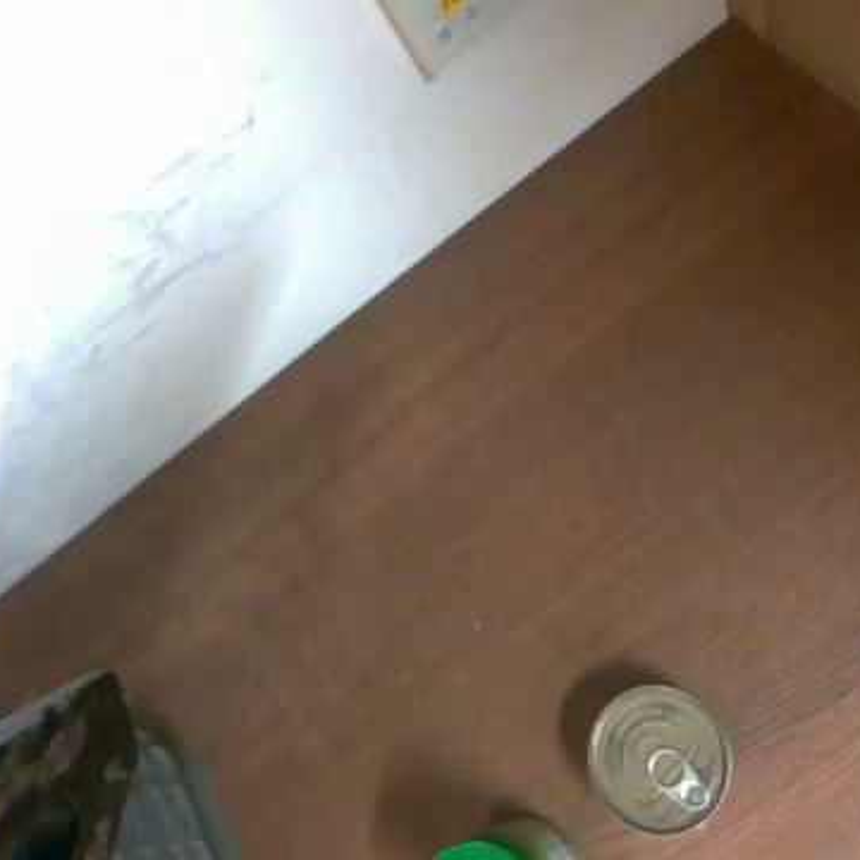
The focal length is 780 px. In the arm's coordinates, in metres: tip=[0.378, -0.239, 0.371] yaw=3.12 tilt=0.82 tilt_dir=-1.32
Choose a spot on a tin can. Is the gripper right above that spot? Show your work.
Tin can: at (660, 753)
Where the gripper would land: (727, 716)
Error right in the picture ≈ -0.035 m
Error up in the picture ≈ -0.020 m
Picture right, in the arm's axes = (cos(yaw), sin(yaw)) = (cos(3.12), sin(3.12)) = (-1.000, 0.022)
Picture up, in the arm's axes = (-sin(yaw), cos(yaw)) = (-0.022, -1.000)
Move = error right * picture right + error up * picture up = -0.035 * (-1.000, 0.022) + (-0.020) * (-0.022, -1.000) = (0.035, 0.019) m
New position = tip + move = (0.378, -0.239) + (0.035, 0.019) = (0.413, -0.220) m
Length of the move = sqrt(0.035^2 + 0.019^2) = 0.040 m
Lined up (within 0.02 m)? 0.040 >= 0.02, so no
